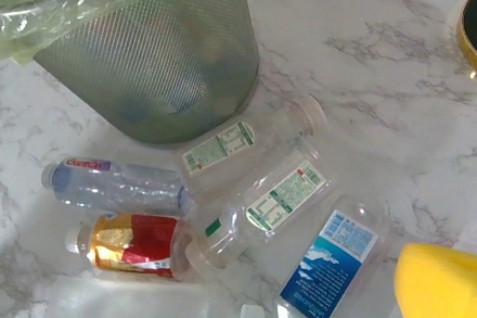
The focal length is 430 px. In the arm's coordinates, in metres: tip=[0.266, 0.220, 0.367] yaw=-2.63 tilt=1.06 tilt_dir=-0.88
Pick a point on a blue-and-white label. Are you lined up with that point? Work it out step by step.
Blue-and-white label: at (331, 264)
Spot straight below the gripper: below the picture
Offset right in the picture ≈ 0.030 m
Offset up in the picture ≈ 0.064 m
Picture right, in the arm's axes = (cos(yaw), sin(yaw)) = (cos(-2.63), sin(-2.63)) = (-0.872, -0.490)
Picture up, in the arm's axes = (-sin(yaw), cos(yaw)) = (0.490, -0.872)
Move = offset right · picture right + offset up · picture up = 0.030 · (-0.872, -0.490) + 0.064 · (0.490, -0.872) = (0.005, -0.071) m
Target = tip + move = (0.266, 0.220) + (0.005, -0.071) = (0.271, 0.149) m
Distance to move = √(0.005² + (-0.071)²) = 0.071 m
Lined up (within 0.02 m)? 0.071 ≥ 0.02, so no
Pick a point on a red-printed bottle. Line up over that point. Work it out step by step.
Red-printed bottle: at (145, 244)
Spot straight below the gripper: below the picture
Offset right in the picture ≈ -0.136 m
Offset up in the picture ≈ 0.091 m
Picture right, in the arm's axes = (cos(yaw), sin(yaw)) = (cos(-2.63), sin(-2.63)) = (-0.872, -0.490)
Picture up, in the arm's axes = (-sin(yaw), cos(yaw)) = (0.490, -0.872)
Move = offset right · picture right + offset up · picture up = -0.136 · (-0.872, -0.490) + 0.091 · (0.490, -0.872) = (0.163, -0.013) m
Target = tip + move = (0.266, 0.220) + (0.163, -0.013) = (0.429, 0.207) m
Distance to move = √(0.163² + (-0.013)²) = 0.164 m
Lined up already (within 0.02 m)? 0.164 ≥ 0.02, so no
